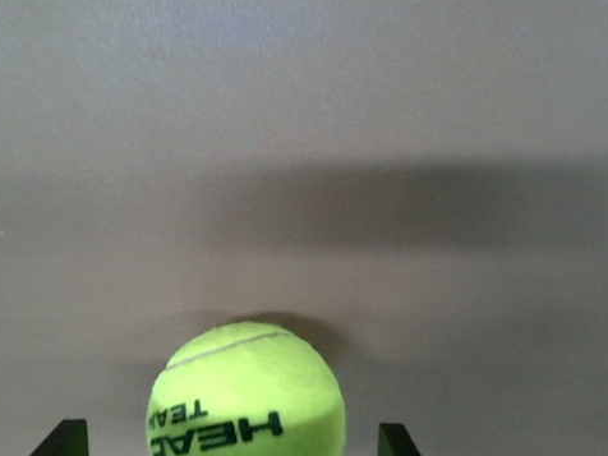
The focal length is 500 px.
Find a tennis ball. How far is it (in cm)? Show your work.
Position in the image: (248, 417)
Opposite edges: (149, 445), (343, 406)
Apparent size = √((343 - 149)² + (445 - 406)²) = 198 px
Physical size ≈ 6.2 cm
Distance from the camera = focal length · physical size / apparent size = 500 · 6.2 / 198 = 15.7 cm
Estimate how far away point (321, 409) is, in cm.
15.1
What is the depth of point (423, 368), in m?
0.186
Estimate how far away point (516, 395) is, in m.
0.186
